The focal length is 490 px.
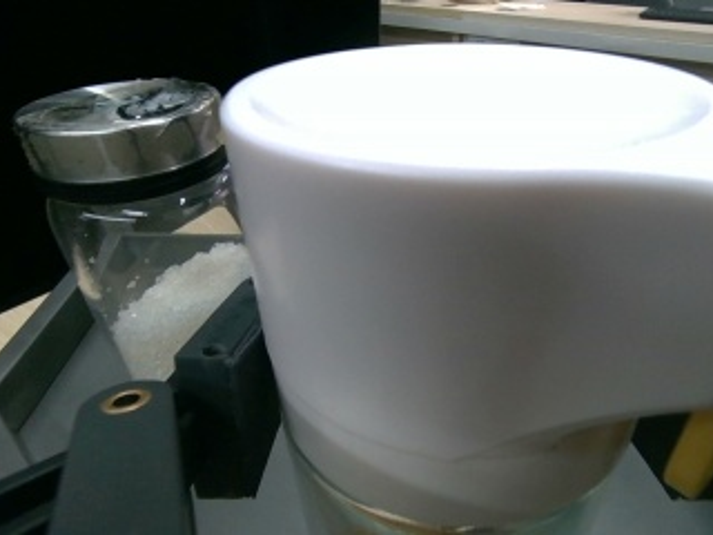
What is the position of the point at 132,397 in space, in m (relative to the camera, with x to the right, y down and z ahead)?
(-0.032, 0.019, 0.072)

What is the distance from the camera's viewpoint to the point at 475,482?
0.062 metres

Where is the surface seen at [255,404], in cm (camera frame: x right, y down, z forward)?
(-1.6, 2.2, 8.0)

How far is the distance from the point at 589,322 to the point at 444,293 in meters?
0.016

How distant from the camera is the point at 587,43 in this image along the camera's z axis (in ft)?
4.073

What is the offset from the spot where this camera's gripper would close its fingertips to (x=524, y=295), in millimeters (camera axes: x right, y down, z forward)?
(-2, -4, -65)

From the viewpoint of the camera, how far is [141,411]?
0.222 ft

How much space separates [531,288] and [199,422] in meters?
0.055

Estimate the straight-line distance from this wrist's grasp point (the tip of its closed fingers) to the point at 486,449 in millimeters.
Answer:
55

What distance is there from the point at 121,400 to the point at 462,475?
0.160 feet

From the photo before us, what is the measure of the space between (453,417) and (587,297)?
2.1 cm

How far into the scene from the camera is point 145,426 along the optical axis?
2.55 inches

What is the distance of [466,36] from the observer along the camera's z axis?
1357mm

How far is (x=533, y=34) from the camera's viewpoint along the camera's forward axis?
1283 mm

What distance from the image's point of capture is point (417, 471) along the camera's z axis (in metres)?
0.062

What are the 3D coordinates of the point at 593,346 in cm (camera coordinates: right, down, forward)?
(2.6, 0.9, 5.0)

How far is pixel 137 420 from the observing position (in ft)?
0.217

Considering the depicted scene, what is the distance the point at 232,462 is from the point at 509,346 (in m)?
0.051

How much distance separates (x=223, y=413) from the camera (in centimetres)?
7.5
